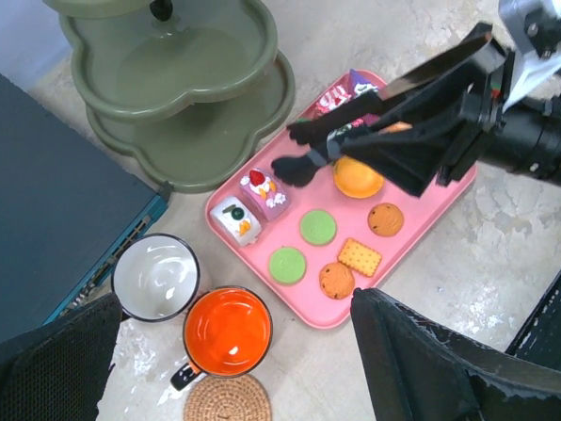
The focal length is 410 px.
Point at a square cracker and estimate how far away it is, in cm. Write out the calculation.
Pixel: (359, 256)
Edges: (341, 248), (377, 267)
Size in pixels = √((377 − 341)² + (267 − 248)²) = 41 px
True size ≈ 4.8 cm
Distance from the camera = focal length × true size / size in pixels = 410 × 4.8 / 41 = 48.0 cm
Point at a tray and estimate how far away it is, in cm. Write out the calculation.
Pixel: (323, 311)
Edges: (277, 135), (402, 256)
Size in pixels = √((402 − 277)² + (256 − 135)²) = 174 px
True size ≈ 22.2 cm
Distance from the camera = focal length × true size / size in pixels = 410 × 22.2 / 174 = 52.3 cm
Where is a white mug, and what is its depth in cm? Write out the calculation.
Pixel: (159, 280)
Edges: (133, 243), (178, 313)
Size in pixels = √((178 − 133)² + (313 − 243)²) = 83 px
True size ≈ 8.5 cm
Distance from the camera = focal length × true size / size in pixels = 410 × 8.5 / 83 = 42.0 cm
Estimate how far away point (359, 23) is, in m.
0.588
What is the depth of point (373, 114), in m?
0.338
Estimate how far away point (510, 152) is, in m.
0.296
